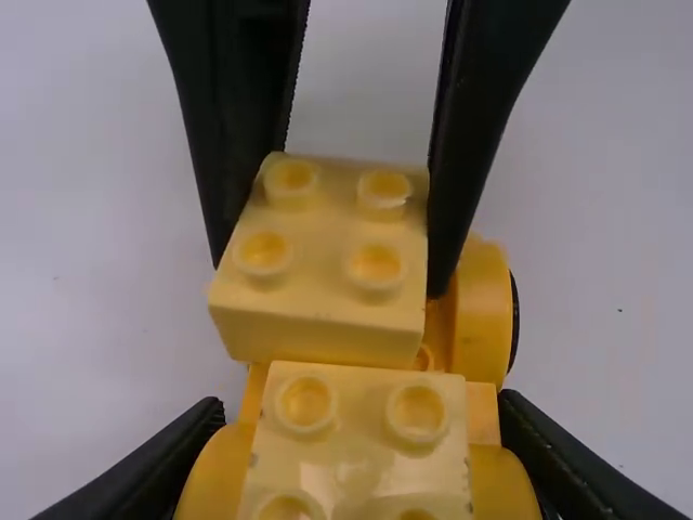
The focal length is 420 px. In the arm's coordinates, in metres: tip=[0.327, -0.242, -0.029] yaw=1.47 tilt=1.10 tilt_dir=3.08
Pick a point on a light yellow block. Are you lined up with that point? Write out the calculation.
Light yellow block: at (357, 439)
Going straight down, the gripper lands at: (357, 417)
Offset right in the picture ≈ 0.003 m
Offset up in the picture ≈ -0.013 m
Picture right, in the arm's axes = (cos(yaw), sin(yaw)) = (cos(1.47), sin(1.47)) = (0.101, 0.995)
Picture up, in the arm's axes = (-sin(yaw), cos(yaw)) = (-0.995, 0.101)
Move = offset right × picture right + offset up × picture up = 0.003 × (0.101, 0.995) + (-0.013) × (-0.995, 0.101) = (0.013, 0.002) m
New position = tip + move = (0.327, -0.242) + (0.013, 0.002) = (0.340, -0.240) m
Distance to move = √(0.013² + 0.002²) = 0.013 m
Lined up (within 0.02 m)? 0.013 < 0.02, so yes
